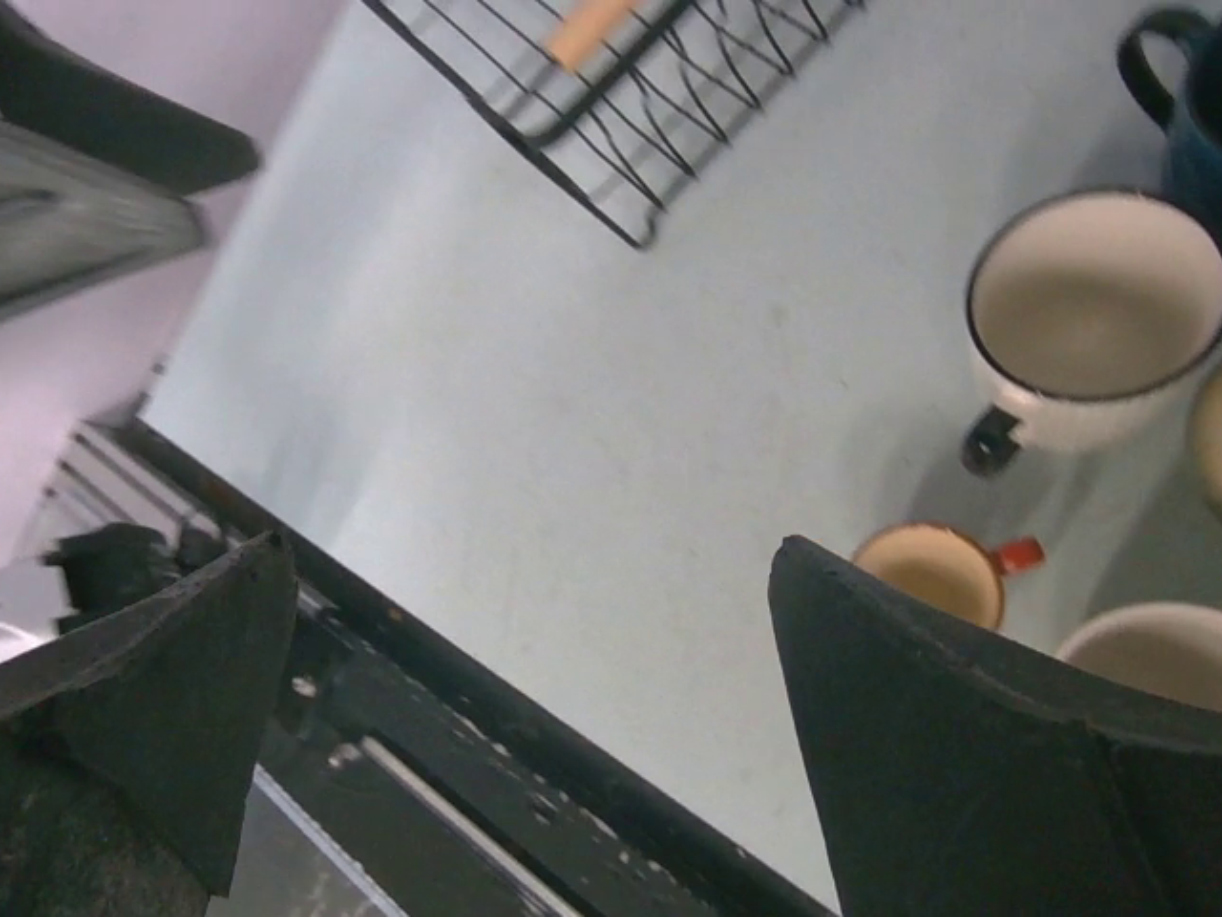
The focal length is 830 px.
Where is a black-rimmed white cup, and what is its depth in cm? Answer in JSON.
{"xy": [1102, 276], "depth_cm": 33.5}
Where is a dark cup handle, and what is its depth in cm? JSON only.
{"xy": [990, 447], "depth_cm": 33.0}
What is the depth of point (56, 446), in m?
0.776
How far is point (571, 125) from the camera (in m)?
0.392
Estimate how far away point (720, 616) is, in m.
0.452
